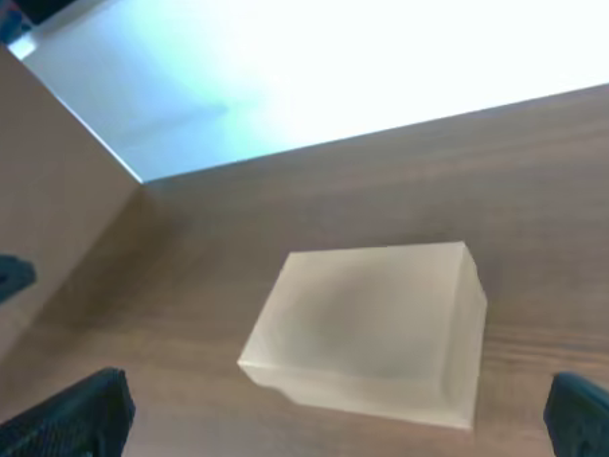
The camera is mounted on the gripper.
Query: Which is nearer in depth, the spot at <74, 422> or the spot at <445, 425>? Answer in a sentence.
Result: The nearer to the camera, of the spot at <74, 422> and the spot at <445, 425>, is the spot at <74, 422>.
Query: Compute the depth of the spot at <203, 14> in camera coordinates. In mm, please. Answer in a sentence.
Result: In camera coordinates, the spot at <203, 14> has a depth of 727 millimeters.
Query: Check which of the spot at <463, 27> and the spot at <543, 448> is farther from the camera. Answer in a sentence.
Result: Comparing how far the spot at <463, 27> and the spot at <543, 448> are from the camera, the farther is the spot at <463, 27>.
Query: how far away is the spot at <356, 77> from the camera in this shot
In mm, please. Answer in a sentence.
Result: In this image, the depth of the spot at <356, 77> is roughly 710 millimeters.
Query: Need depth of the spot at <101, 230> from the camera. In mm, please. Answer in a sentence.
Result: Seen from the camera, the spot at <101, 230> lies at a depth of 1071 millimeters.
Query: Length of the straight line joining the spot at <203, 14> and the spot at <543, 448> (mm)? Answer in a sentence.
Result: The straight-line distance between the spot at <203, 14> and the spot at <543, 448> is 748 millimeters.
